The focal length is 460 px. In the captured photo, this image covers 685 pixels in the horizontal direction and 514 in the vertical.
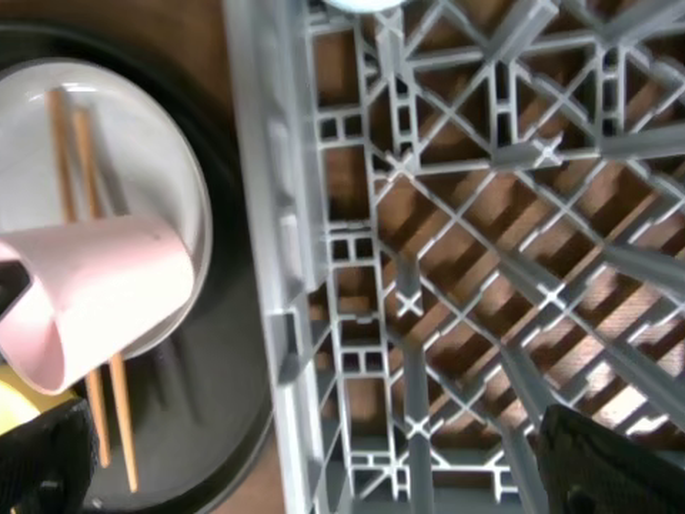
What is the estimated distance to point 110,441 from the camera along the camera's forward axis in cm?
32.3

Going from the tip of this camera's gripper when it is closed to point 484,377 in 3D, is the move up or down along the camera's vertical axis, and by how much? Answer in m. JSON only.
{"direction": "down", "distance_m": 0.035}

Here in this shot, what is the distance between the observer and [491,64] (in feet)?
0.78

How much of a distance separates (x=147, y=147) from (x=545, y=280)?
235 millimetres

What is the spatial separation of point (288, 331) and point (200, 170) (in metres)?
0.13

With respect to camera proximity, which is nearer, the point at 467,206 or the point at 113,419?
the point at 467,206

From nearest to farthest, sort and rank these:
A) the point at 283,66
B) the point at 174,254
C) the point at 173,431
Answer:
the point at 283,66
the point at 174,254
the point at 173,431

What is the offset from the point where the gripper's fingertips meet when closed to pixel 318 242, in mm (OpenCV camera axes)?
(-7, -43, 153)

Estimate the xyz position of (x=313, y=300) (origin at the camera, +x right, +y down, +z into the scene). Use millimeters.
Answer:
(-18, 26, 279)

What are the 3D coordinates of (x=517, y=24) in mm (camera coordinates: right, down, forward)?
(71, -95, 193)

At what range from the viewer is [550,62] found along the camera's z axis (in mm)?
242

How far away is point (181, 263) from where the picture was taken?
0.874 ft

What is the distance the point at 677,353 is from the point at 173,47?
33.9 cm

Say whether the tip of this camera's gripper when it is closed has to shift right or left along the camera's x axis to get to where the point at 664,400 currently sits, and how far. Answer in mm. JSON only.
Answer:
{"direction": "right", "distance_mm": 140}

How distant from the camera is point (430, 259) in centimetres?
27.3

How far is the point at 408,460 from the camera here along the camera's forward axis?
260 millimetres

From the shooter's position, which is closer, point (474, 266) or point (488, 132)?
point (488, 132)

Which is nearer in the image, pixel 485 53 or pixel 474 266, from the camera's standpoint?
pixel 485 53

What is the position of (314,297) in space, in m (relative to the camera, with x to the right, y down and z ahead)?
(-0.017, 0.024, 0.279)

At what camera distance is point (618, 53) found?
9.05 inches

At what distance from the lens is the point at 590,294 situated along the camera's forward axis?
10.47 inches

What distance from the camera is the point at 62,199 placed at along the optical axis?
11.33 inches

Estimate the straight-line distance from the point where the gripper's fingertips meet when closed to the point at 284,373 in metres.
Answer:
0.10

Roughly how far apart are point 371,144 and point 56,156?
20.2cm

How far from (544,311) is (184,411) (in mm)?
239

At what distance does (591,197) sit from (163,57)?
0.26m

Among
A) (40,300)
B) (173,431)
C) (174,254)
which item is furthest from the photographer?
(173,431)
